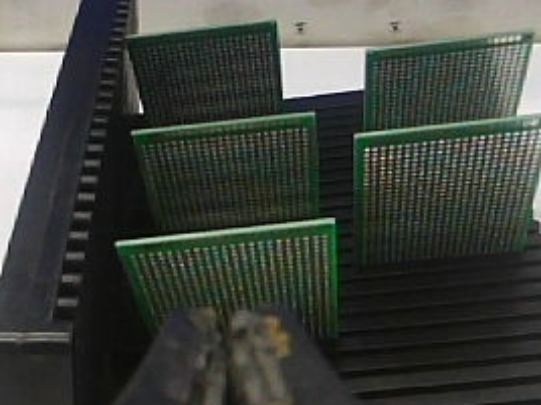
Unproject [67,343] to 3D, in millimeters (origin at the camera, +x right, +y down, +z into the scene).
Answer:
(-46, 32, 227)

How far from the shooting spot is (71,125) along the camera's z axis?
30.4cm

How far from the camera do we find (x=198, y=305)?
298 mm

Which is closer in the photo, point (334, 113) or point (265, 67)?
point (265, 67)

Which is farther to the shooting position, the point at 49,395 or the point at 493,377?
the point at 493,377

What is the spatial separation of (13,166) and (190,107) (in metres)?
0.11

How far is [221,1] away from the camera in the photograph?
569 millimetres

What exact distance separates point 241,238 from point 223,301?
0.03 m

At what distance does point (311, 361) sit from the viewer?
107 millimetres

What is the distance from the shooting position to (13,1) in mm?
559

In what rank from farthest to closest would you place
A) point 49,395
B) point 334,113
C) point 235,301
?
point 334,113 → point 235,301 → point 49,395

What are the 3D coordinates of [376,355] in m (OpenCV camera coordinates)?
(0.034, 0.049, 0.322)

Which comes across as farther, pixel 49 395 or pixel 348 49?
pixel 348 49

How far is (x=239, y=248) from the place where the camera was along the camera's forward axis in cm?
27.7

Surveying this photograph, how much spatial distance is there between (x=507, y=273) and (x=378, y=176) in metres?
0.07

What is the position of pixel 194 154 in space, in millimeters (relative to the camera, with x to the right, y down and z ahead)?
(-25, -16, 326)

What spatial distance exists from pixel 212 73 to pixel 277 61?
0.087 ft

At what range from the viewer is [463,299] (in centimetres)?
34.3

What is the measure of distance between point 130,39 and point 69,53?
3.8 cm

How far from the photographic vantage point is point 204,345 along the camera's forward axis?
11.4cm

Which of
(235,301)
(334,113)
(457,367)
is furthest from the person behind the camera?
(334,113)

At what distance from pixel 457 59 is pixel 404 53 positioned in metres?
0.02

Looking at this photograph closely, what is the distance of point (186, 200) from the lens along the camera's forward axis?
13.51 inches
